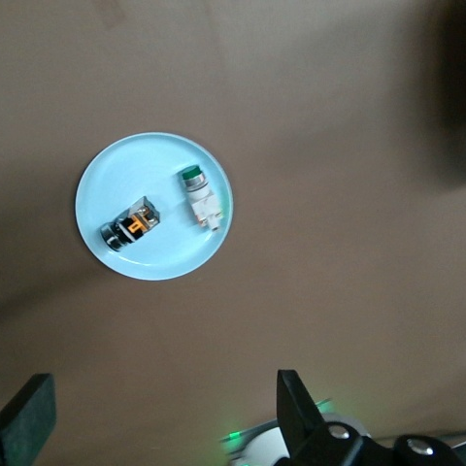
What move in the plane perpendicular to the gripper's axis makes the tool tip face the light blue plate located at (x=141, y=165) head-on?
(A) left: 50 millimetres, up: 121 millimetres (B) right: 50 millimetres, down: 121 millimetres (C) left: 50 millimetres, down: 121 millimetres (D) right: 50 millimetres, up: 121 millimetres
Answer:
A
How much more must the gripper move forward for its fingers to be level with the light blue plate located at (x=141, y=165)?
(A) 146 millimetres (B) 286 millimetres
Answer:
B
